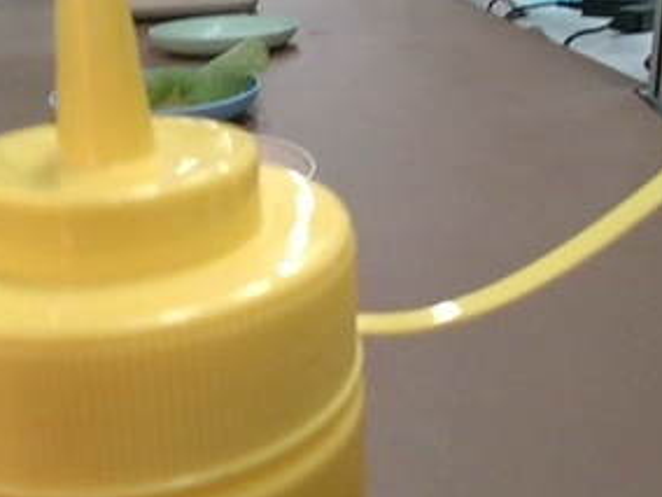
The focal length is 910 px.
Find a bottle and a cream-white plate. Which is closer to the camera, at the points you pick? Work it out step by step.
Bottle: at (115, 337), depth: about 9.1 cm
Cream-white plate: at (203, 38), depth: about 114.9 cm
Compare the depths: 9.1 < 114.9
Closer to the camera: bottle
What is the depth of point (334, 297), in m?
0.10
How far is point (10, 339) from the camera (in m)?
0.09
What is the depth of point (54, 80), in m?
1.03
